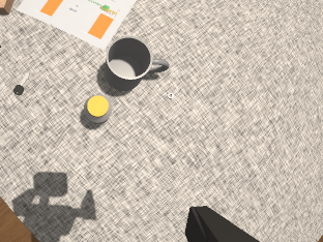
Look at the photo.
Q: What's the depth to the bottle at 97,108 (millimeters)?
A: 318 millimeters
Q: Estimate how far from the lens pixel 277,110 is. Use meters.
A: 0.511 meters
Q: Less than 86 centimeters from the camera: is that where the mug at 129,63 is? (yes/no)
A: Yes
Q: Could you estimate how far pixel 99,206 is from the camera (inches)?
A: 15.5 inches
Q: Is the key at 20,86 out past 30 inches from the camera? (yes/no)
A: No
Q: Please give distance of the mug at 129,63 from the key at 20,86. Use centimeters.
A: 20.8 centimeters
